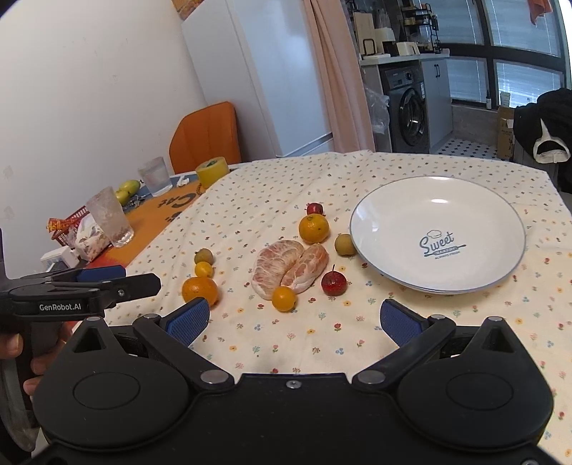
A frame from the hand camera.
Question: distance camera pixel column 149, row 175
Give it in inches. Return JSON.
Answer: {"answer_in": 26.9}

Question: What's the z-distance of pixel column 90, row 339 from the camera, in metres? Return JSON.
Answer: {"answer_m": 0.066}

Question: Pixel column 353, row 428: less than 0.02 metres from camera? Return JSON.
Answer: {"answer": false}

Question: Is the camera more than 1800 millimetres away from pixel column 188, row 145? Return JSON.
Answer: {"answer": false}

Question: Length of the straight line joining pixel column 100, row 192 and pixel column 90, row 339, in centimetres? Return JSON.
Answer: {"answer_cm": 56.6}

